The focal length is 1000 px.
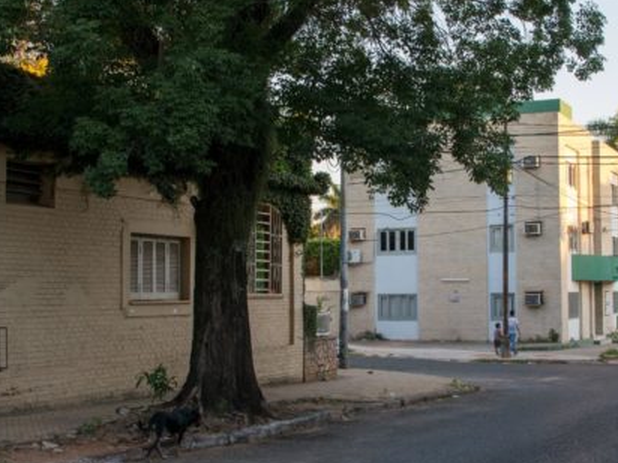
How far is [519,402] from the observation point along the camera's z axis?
18497 mm

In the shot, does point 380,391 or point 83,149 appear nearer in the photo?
point 83,149

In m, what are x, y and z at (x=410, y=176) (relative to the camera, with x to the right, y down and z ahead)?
(1.43, -0.78, 13.97)

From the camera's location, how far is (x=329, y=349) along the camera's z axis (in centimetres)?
2296

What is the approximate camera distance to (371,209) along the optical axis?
46.5 metres

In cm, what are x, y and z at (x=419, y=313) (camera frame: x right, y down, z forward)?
(504, 377, 4525)

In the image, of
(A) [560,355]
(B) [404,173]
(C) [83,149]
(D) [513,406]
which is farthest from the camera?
(A) [560,355]

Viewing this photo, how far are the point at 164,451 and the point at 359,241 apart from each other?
1386 inches

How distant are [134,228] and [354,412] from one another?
4.97 metres

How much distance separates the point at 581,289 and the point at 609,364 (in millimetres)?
15111

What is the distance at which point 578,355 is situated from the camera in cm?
3583

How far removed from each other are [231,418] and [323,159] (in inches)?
151

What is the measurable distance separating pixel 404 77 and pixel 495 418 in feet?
18.2

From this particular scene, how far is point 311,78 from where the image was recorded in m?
14.2

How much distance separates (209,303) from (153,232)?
14.0 feet

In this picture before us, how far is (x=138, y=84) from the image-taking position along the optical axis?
11359 millimetres

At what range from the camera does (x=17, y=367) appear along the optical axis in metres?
15.1

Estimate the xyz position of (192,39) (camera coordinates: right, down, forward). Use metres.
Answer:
(-1.26, -2.11, 11.09)

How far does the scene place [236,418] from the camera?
1392 centimetres

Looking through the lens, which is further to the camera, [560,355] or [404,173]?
[560,355]

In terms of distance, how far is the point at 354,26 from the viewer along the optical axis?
581 inches

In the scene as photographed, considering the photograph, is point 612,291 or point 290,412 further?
point 612,291

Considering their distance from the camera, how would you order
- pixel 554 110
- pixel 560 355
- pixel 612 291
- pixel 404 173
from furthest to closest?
1. pixel 612 291
2. pixel 554 110
3. pixel 560 355
4. pixel 404 173
